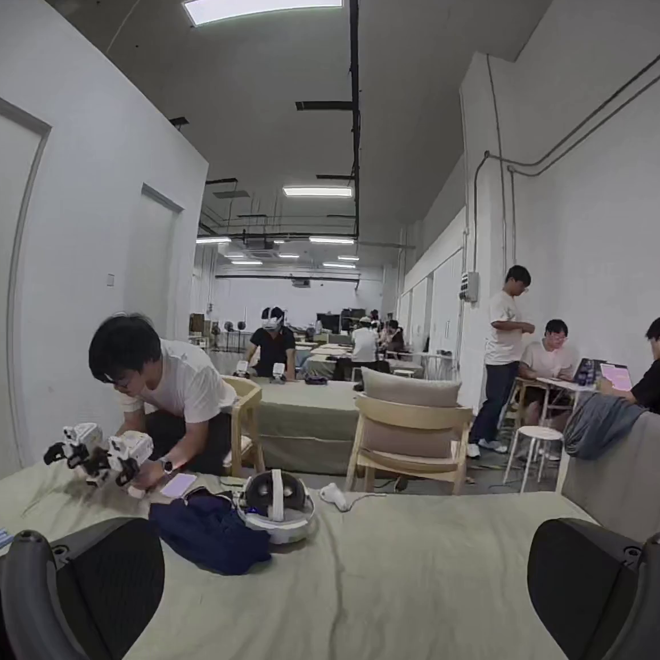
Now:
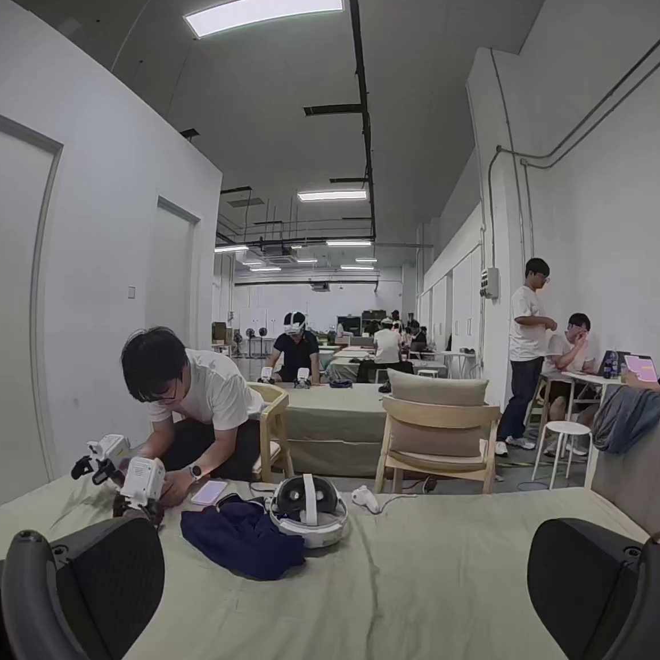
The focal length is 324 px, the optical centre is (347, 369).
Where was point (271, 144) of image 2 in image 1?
[260, 137]
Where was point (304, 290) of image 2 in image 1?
[285, 285]
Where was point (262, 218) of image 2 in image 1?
[246, 211]
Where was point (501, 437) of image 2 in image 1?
[473, 440]
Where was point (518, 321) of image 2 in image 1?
[495, 325]
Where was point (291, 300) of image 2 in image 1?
[271, 295]
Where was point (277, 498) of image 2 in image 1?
[245, 493]
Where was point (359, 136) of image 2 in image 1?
[348, 134]
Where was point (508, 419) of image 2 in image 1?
[481, 422]
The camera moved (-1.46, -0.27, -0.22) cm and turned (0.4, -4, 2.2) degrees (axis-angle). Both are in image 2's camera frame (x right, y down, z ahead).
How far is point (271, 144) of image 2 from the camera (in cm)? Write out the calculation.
Match in image 1: (260, 137)
Lens distortion: too large to triangulate
Depth ≈ 588.8 cm
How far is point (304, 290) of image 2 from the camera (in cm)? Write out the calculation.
Match in image 1: (285, 285)
Lens distortion: small
Without the rotation = (285, 285) rotated by (-0.4, 4, -2.2) degrees = (305, 290)
Parallax in x = 305 - 304 = 1 px, too small to triangulate
Depth ≈ 805.4 cm
